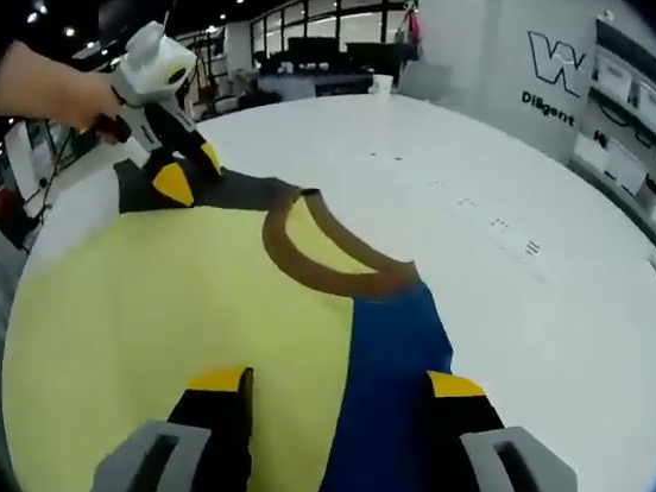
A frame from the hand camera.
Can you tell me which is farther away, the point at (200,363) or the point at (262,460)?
point at (200,363)
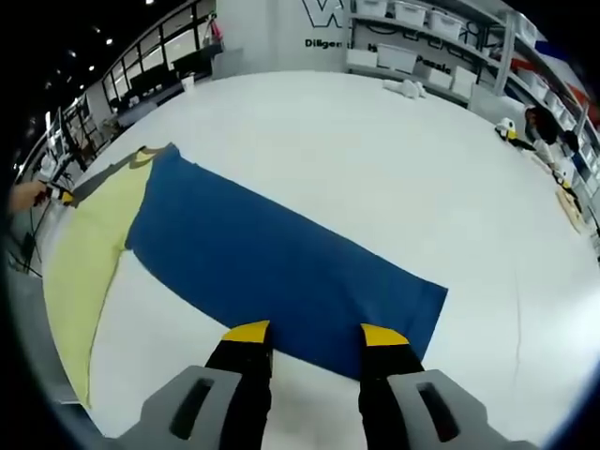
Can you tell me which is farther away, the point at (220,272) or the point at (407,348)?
point at (220,272)
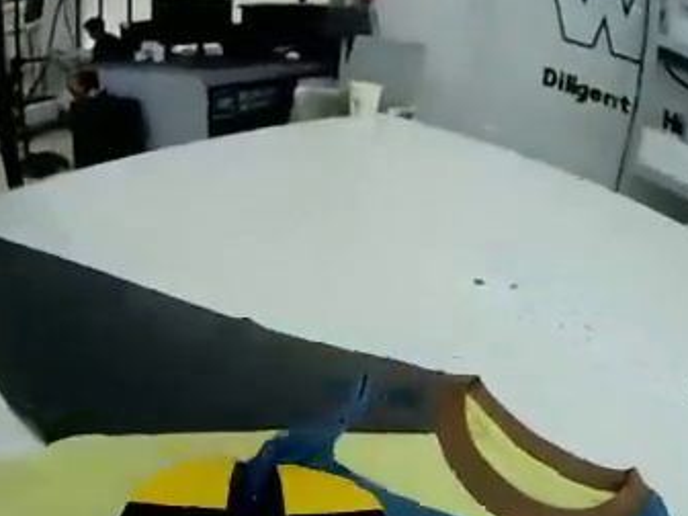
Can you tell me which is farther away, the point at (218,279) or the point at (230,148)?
point at (230,148)
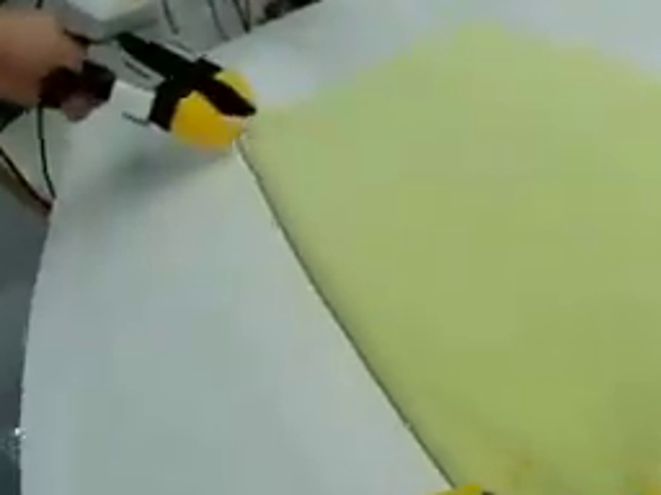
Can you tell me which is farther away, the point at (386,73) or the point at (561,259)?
point at (386,73)
